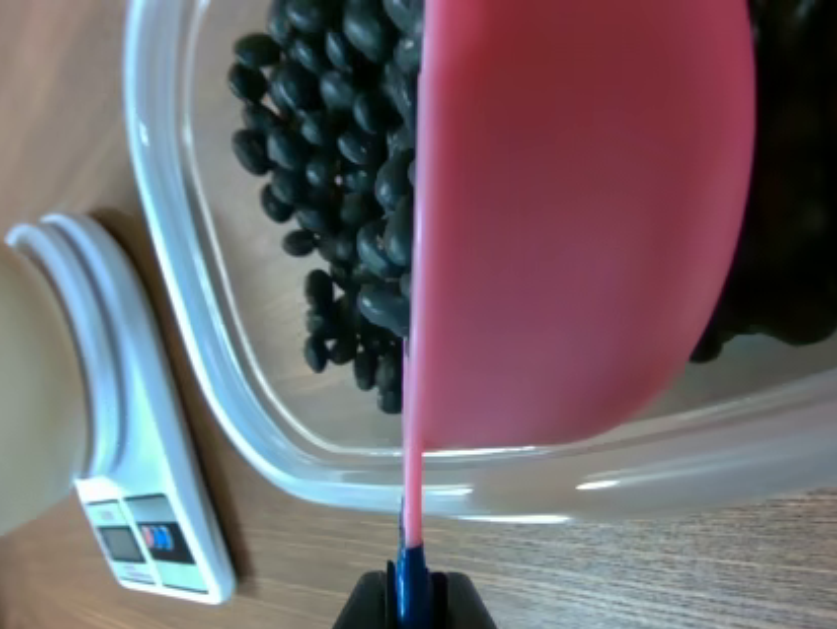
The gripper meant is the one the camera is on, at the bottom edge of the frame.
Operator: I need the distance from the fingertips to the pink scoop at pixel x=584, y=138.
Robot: 66 mm.
